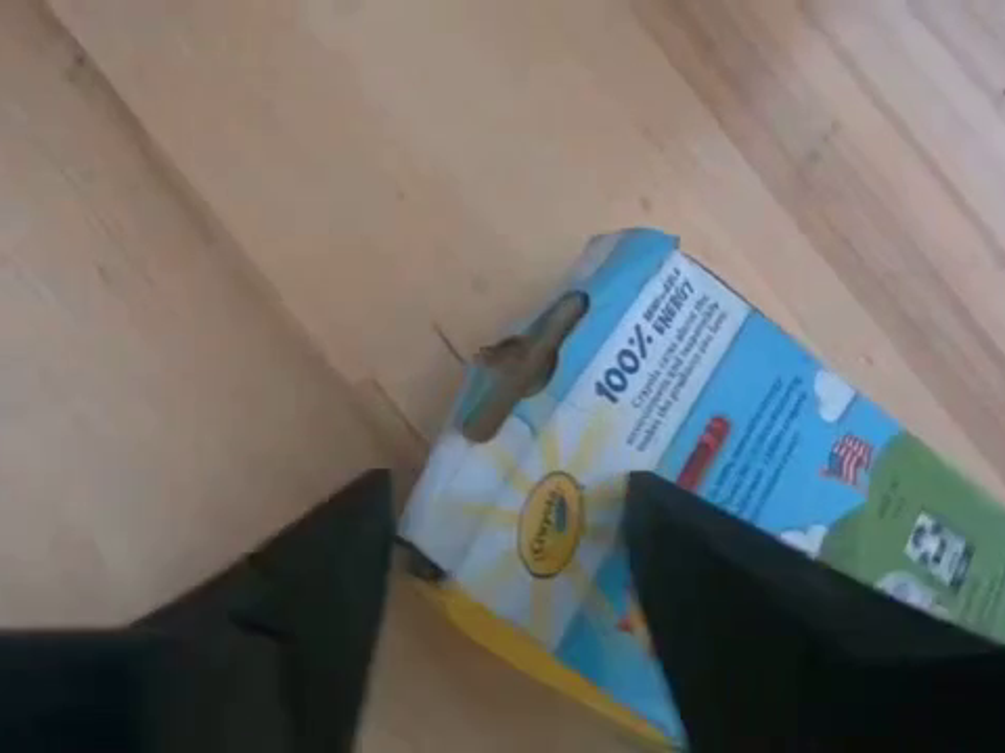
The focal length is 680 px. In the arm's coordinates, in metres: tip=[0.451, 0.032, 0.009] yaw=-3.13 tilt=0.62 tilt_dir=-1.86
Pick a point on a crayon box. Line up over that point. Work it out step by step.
Crayon box: pixel (694, 448)
Where the gripper would land: (522, 496)
Gap right in the image ≈ 0.027 m
Gap up in the image ≈ 0.009 m
Image right, in the arm's axes = (cos(yaw), sin(yaw)) = (cos(-3.13), sin(-3.13)) = (-1.000, -0.012)
Image up, in the arm's axes = (-sin(yaw), cos(yaw)) = (0.012, -1.000)
Move = gap right × image right + gap up × image up = 0.027 × (-1.000, -0.012) + 0.009 × (0.012, -1.000) = (-0.027, -0.009) m
New position = tip + move = (0.451, 0.032) + (-0.027, -0.009) = (0.424, 0.023) m
Length of the move = √((-0.027)² + (-0.009)²) = 0.028 m
Lined up before the move (within 0.02 m)? 0.028 ≥ 0.02, so no
